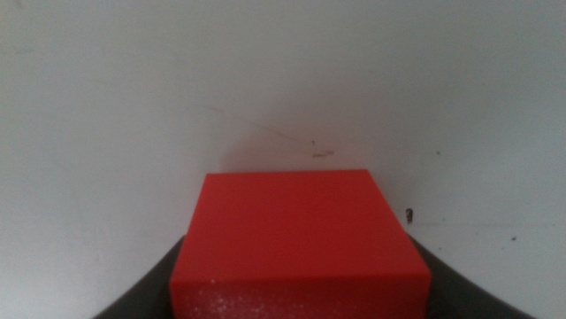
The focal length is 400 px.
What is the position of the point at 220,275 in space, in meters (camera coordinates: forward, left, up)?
(0.079, 0.012, -0.023)

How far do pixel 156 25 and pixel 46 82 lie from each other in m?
0.036

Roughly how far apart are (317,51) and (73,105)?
0.232 feet

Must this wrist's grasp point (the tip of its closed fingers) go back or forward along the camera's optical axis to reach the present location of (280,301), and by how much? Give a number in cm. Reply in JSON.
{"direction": "back", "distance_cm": 3.9}

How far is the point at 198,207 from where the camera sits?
4.06 inches

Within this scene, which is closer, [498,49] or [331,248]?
[331,248]

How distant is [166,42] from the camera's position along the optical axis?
0.109 meters

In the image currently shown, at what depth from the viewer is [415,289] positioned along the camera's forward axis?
0.268 feet

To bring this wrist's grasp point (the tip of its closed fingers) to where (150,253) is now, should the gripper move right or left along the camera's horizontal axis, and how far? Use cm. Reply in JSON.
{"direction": "left", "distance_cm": 4.7}

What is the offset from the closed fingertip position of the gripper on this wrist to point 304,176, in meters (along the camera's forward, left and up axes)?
(0.000, -0.003, 0.026)

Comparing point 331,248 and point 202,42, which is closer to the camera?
point 331,248

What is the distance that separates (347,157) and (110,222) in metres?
0.078

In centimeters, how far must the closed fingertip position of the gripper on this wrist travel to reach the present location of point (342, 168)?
3.2

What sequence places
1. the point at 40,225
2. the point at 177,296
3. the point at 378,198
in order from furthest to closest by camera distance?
the point at 40,225 > the point at 378,198 > the point at 177,296

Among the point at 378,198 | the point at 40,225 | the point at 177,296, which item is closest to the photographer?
the point at 177,296

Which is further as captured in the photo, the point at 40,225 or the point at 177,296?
the point at 40,225

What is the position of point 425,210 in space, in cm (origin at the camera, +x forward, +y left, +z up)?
(12.9, -4.6, -1.6)

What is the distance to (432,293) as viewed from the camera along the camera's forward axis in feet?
0.270

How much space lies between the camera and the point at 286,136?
4.68 inches

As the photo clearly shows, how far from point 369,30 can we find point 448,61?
0.025 metres

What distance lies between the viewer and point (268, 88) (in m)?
0.114

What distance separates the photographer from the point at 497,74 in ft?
0.377

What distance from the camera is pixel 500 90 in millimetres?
116

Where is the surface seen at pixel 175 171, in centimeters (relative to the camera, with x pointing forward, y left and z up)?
(12.2, 3.3, -0.4)

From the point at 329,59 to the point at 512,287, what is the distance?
102 millimetres

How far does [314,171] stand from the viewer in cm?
12.3
